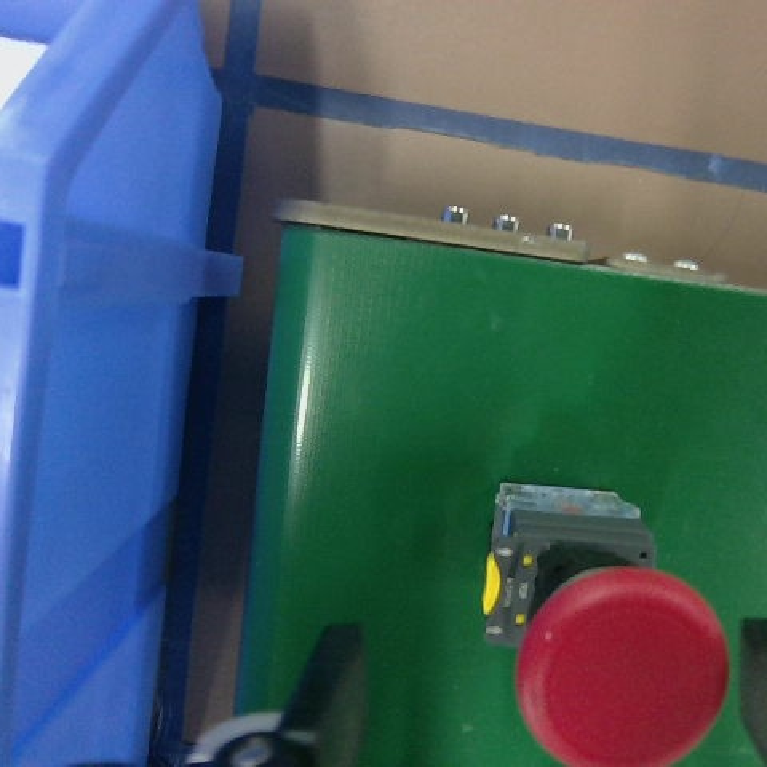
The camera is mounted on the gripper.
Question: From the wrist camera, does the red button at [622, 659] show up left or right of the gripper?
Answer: right

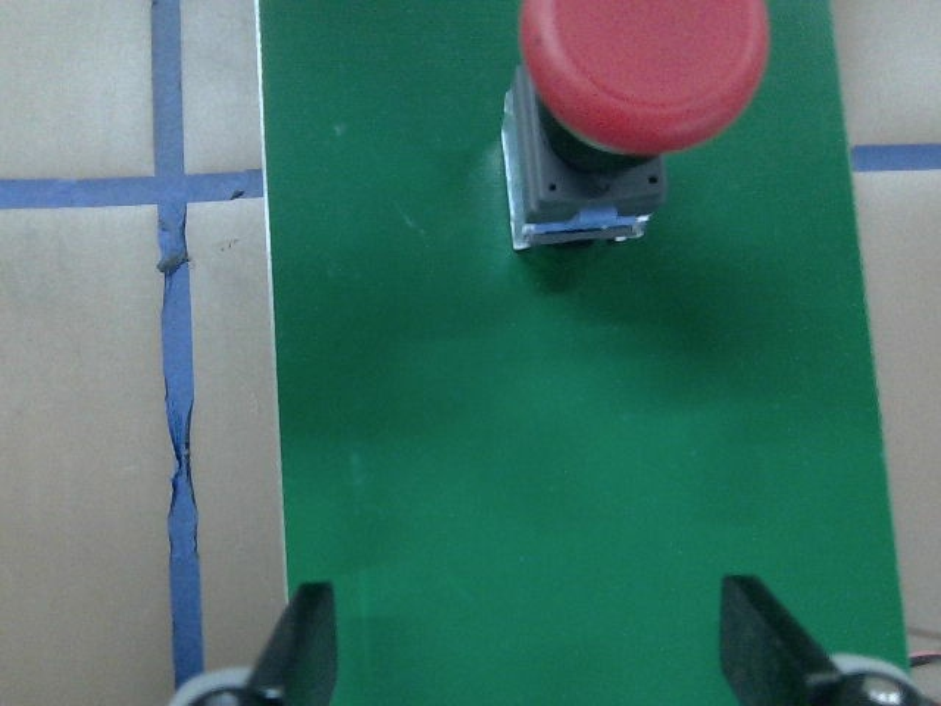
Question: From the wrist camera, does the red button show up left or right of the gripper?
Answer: right

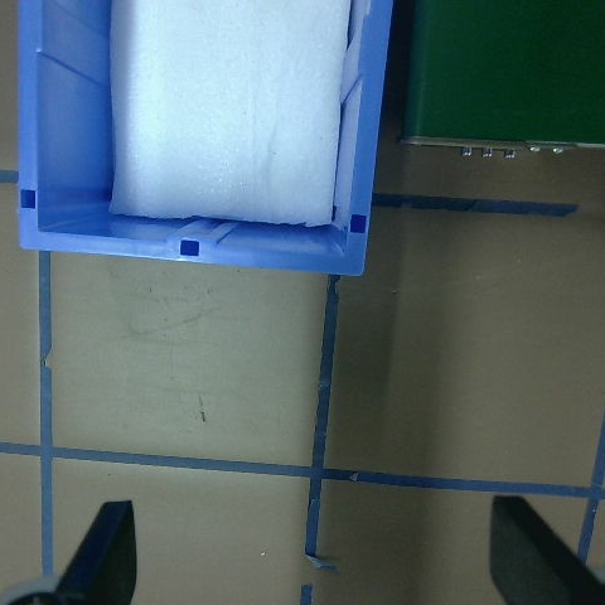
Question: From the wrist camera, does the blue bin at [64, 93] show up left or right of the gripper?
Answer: left

